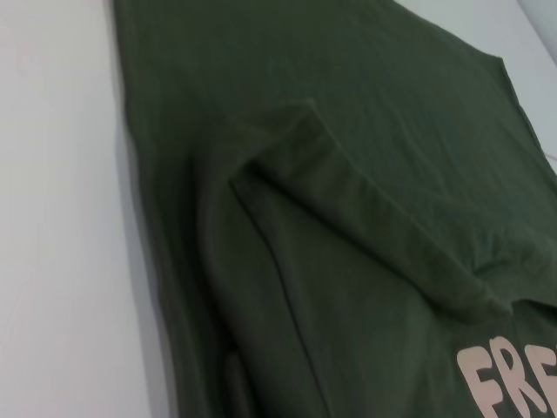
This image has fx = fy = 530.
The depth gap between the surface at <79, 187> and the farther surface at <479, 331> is 12 cm.
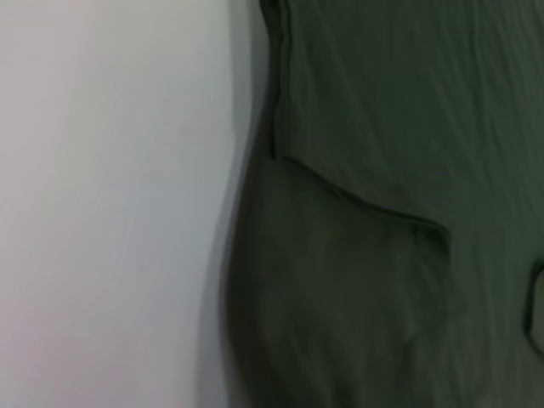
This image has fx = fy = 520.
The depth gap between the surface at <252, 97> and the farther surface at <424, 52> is 13 cm.
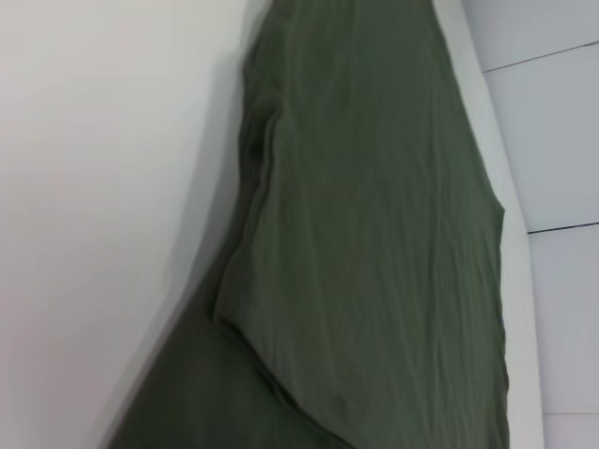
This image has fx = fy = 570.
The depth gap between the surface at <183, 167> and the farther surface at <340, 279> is 9 cm.
